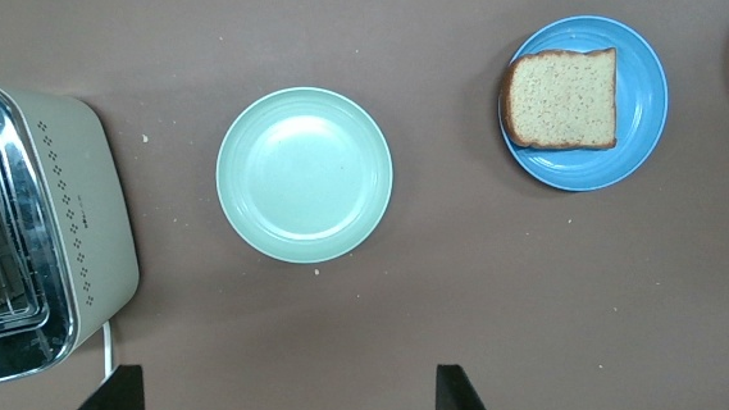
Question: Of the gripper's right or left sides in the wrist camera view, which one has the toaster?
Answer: left

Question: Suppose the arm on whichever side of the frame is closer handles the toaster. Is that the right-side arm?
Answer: no

